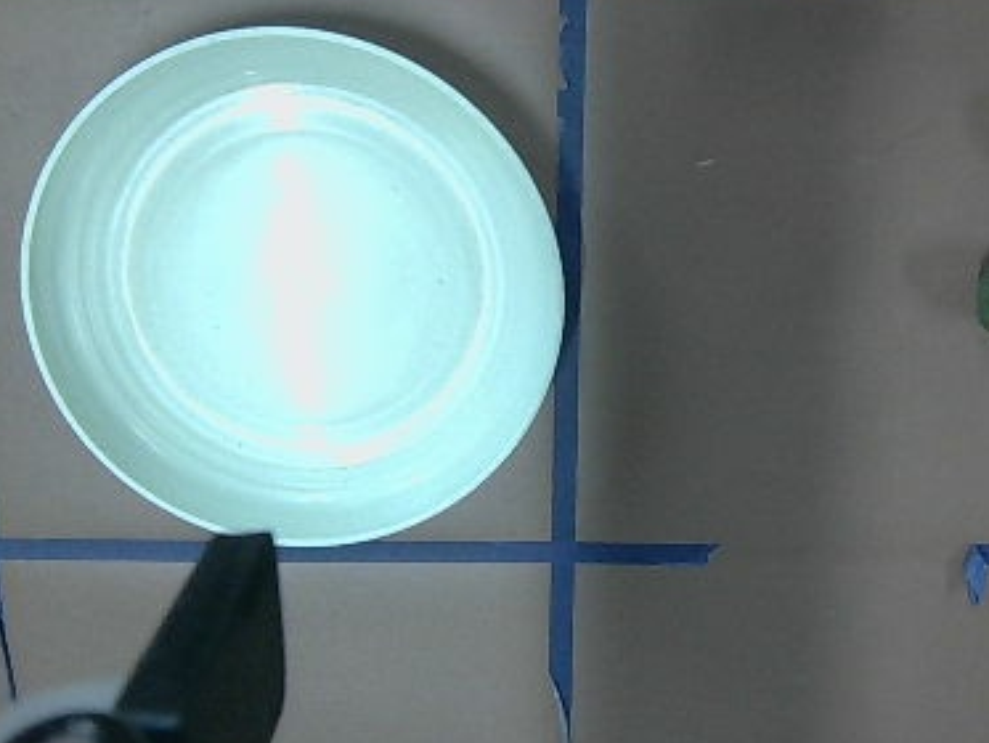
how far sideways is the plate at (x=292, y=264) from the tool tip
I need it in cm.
Left: 11.9 cm.
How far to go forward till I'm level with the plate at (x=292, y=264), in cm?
30.6 cm.
